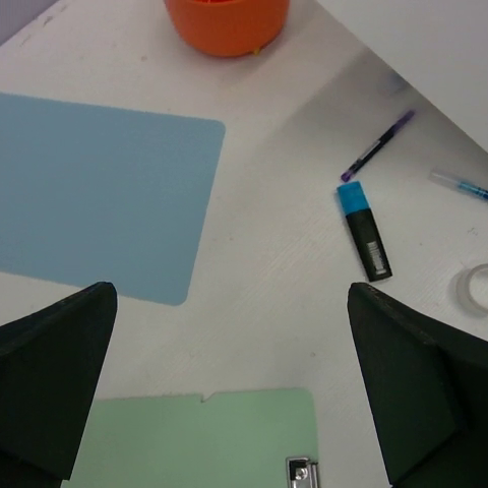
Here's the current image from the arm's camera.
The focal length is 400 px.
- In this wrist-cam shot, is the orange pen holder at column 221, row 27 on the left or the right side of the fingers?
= left
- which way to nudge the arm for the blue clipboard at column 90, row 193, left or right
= left
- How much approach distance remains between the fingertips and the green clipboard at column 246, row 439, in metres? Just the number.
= 0.015
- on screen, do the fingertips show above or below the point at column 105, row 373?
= above
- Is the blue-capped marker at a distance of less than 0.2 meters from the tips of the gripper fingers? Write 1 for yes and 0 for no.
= 0
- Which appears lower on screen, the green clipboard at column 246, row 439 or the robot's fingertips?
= the green clipboard at column 246, row 439
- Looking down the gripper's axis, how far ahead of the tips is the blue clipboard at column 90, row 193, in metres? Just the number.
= 0.251
